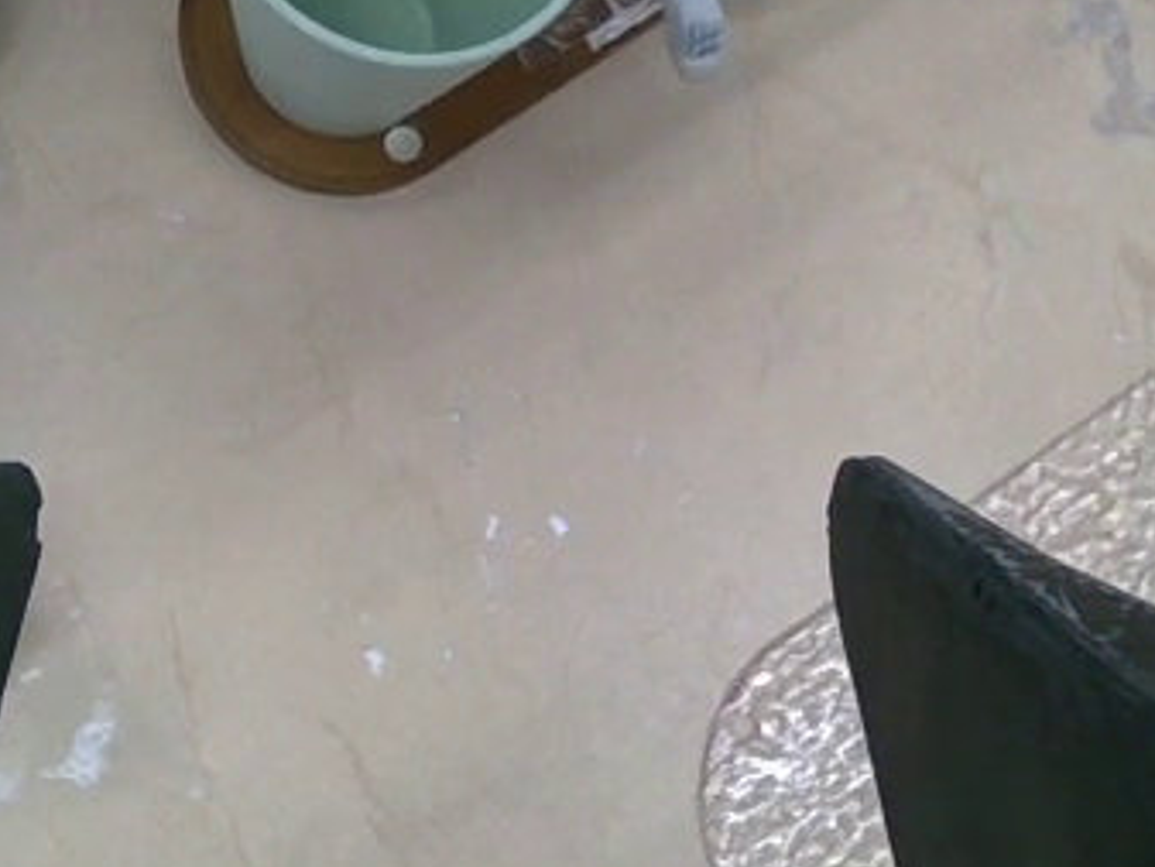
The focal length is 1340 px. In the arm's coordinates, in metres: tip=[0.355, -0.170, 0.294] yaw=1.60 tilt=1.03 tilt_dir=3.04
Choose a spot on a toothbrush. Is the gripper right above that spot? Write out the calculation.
Toothbrush: pixel (687, 1)
Spot straight below the gripper: (277, 506)
Gap right in the picture ≈ 0.071 m
Gap up in the picture ≈ 0.104 m
Picture right, in the arm's axes = (cos(yaw), sin(yaw)) = (cos(1.60), sin(1.60)) = (-0.029, 1.000)
Picture up, in the arm's axes = (-sin(yaw), cos(yaw)) = (-1.000, -0.029)
Move = gap right * picture right + gap up * picture up = 0.071 * (-0.029, 1.000) + 0.104 * (-1.000, -0.029) = (-0.106, 0.068) m
Goal = tip + move = (0.355, -0.170) + (-0.106, 0.068) = (0.249, -0.102) m
Distance to move = sqrt((-0.106)^2 + 0.068^2) = 0.126 m
Lined up (within 0.02 m)? 0.126 >= 0.02, so no
